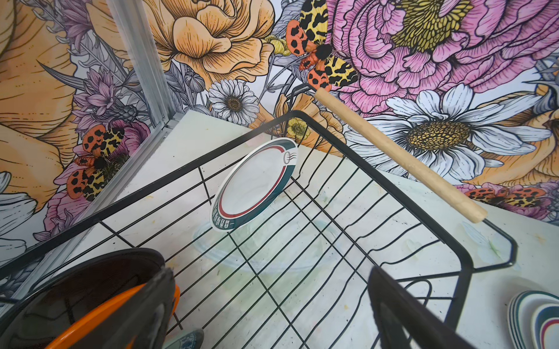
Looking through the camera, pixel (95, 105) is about 0.360 metres away.
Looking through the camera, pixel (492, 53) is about 0.294 metres away.
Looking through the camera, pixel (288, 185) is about 0.440 metres away.
